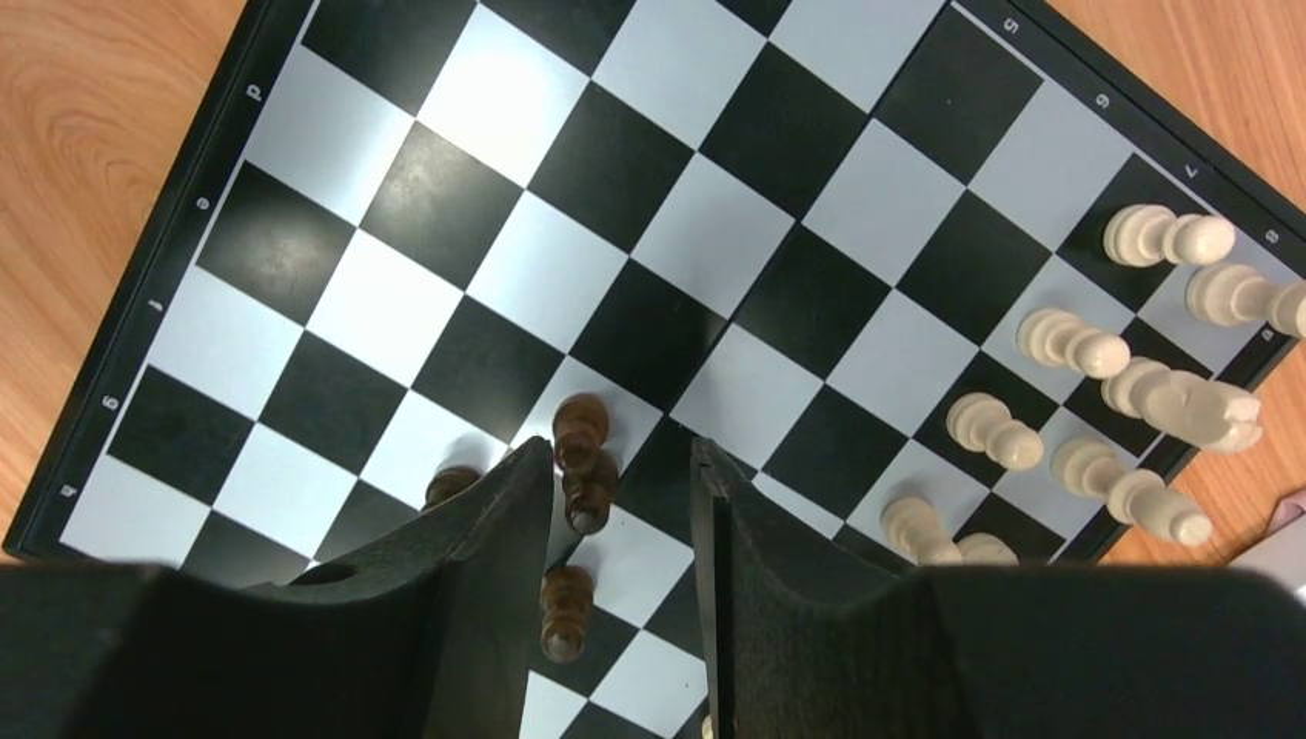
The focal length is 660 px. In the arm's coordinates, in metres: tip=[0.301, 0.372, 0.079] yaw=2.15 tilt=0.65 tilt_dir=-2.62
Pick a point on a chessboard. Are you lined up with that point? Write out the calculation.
Chessboard: pixel (727, 214)
Spot straight below the gripper: (620, 407)
Gap right in the image ≈ 0.028 m
Gap up in the image ≈ 0.052 m
Image right, in the arm's axes = (cos(yaw), sin(yaw)) = (cos(2.15), sin(2.15)) = (-0.547, 0.837)
Image up, in the arm's axes = (-sin(yaw), cos(yaw)) = (-0.837, -0.547)
Move = gap right × image right + gap up × image up = 0.028 × (-0.547, 0.837) + 0.052 × (-0.837, -0.547) = (-0.059, -0.005) m
New position = tip + move = (0.301, 0.372) + (-0.059, -0.005) = (0.242, 0.367) m
Distance to move = √((-0.059)² + (-0.005)²) = 0.059 m
Lined up (within 0.02 m)? 0.059 ≥ 0.02, so no
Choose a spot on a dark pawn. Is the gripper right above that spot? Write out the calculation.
Dark pawn: pixel (569, 584)
Spot straight below the gripper: (620, 407)
Gap right in the image ≈ -0.016 m
Gap up in the image ≈ -0.052 m
Image right, in the arm's axes = (cos(yaw), sin(yaw)) = (cos(2.15), sin(2.15)) = (-0.547, 0.837)
Image up, in the arm's axes = (-sin(yaw), cos(yaw)) = (-0.837, -0.547)
Move = gap right × image right + gap up × image up = -0.016 × (-0.547, 0.837) + (-0.052) × (-0.837, -0.547) = (0.052, 0.015) m
New position = tip + move = (0.301, 0.372) + (0.052, 0.015) = (0.353, 0.387) m
Distance to move = √(0.052² + 0.015²) = 0.054 m
Lined up (within 0.02 m)? 0.054 ≥ 0.02, so no
